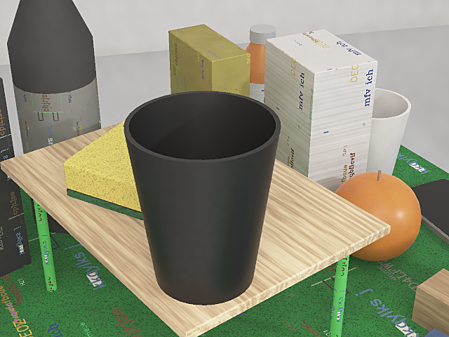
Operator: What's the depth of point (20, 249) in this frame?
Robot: about 69.4 centimetres
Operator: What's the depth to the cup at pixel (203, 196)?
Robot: about 41.7 centimetres
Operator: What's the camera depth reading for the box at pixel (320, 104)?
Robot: about 68.9 centimetres
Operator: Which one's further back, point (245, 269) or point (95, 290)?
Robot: point (95, 290)
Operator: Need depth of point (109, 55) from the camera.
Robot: about 351.1 centimetres
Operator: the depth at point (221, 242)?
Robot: about 44.0 centimetres
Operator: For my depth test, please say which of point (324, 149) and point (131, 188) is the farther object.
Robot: point (324, 149)
